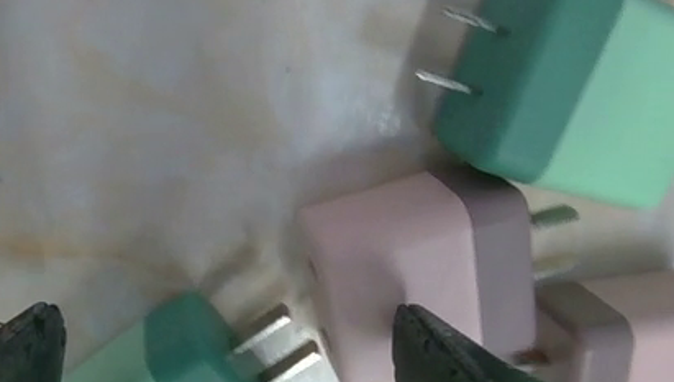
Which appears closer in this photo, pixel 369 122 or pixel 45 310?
pixel 45 310

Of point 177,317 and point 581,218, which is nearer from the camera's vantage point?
point 177,317

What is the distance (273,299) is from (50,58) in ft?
0.25

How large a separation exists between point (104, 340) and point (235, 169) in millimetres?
53

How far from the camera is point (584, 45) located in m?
0.14

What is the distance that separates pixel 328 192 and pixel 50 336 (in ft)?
0.23

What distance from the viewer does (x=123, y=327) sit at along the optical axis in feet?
0.54

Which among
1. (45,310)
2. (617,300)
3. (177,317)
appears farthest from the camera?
(617,300)

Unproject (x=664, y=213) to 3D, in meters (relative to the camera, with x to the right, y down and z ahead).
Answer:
(0.082, 0.006, 0.194)

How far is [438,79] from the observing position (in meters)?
0.15

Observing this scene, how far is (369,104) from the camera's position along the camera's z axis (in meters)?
0.16

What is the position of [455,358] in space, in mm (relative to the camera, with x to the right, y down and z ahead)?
(18, 27, 115)

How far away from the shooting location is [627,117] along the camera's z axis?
0.488 feet

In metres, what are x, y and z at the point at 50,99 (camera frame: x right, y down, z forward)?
(-0.060, -0.019, 0.142)

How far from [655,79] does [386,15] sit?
0.05 meters

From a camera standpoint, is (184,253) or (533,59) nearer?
(533,59)

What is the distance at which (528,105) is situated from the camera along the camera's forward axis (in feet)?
0.47

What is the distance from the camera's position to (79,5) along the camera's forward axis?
0.452 feet

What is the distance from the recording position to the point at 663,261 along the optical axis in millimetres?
200

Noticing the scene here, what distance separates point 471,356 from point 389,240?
0.04m

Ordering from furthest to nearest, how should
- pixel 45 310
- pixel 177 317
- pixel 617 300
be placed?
pixel 617 300 → pixel 177 317 → pixel 45 310

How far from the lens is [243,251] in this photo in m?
0.17

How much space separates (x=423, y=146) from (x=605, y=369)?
6.6 centimetres
